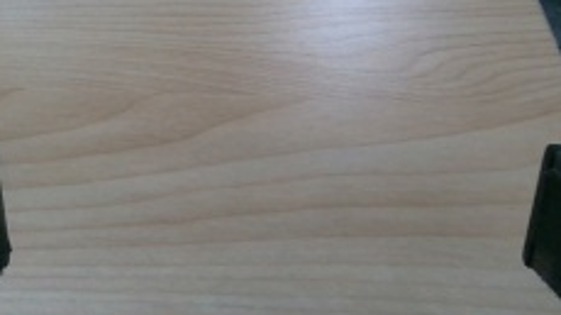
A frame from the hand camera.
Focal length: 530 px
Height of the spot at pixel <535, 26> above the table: 0.0 cm
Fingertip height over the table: 4.5 cm
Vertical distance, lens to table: 13.4 cm
